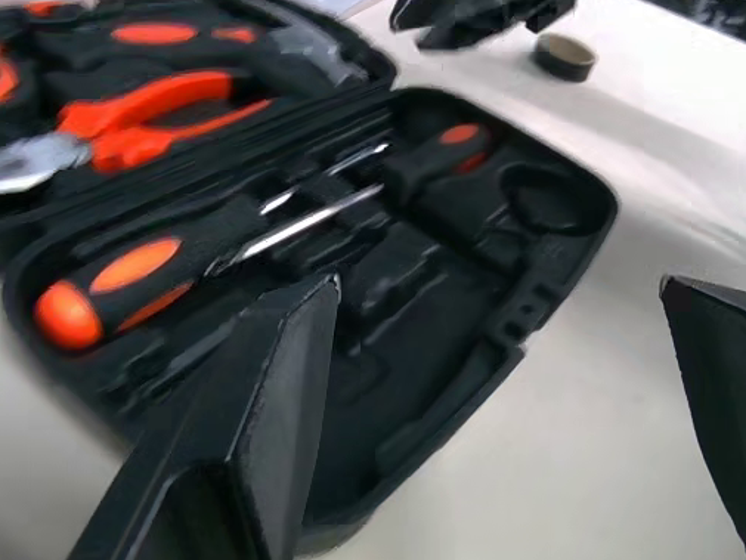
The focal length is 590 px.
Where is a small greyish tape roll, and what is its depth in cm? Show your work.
Pixel: (563, 56)
Edge pixels: (535, 46), (591, 68)
Apparent size = √((591 − 535)² + (68 − 46)²) = 60 px
Real size ≈ 4.6 cm
Depth = focal length × real size ÷ apparent size = 590 × 4.6 ÷ 60 = 45.2 cm
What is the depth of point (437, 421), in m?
0.18
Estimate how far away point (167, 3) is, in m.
0.30
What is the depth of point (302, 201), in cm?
23.5
